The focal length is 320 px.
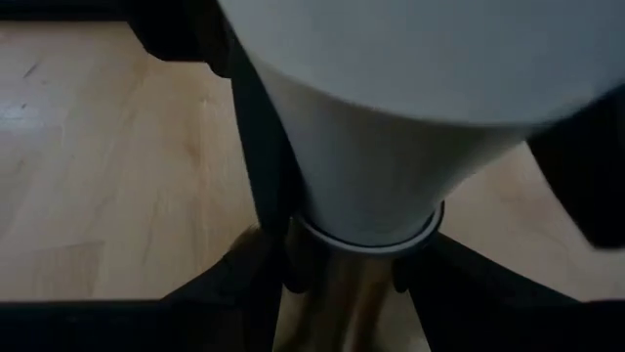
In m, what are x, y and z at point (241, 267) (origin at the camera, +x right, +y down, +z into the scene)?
(-0.016, 0.020, 0.070)

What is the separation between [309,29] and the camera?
0.043m

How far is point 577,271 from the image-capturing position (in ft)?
0.455

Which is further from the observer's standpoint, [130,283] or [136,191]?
[136,191]

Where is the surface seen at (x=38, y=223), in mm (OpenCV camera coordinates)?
(-122, 20, 138)

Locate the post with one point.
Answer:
(343,292)

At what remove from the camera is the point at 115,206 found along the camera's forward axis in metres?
0.147

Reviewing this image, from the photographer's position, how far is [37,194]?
14.9 cm

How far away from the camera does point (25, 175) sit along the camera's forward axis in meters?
0.156

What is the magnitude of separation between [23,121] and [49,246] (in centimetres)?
10.0

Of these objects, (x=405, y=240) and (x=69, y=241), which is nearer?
(x=405, y=240)

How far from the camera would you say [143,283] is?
0.123 metres

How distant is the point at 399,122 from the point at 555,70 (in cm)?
2.2

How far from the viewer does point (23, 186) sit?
152mm

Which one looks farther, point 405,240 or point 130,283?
point 130,283

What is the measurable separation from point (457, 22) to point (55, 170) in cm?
19.3

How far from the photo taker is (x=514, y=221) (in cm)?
15.6

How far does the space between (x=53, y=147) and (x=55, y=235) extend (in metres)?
0.063
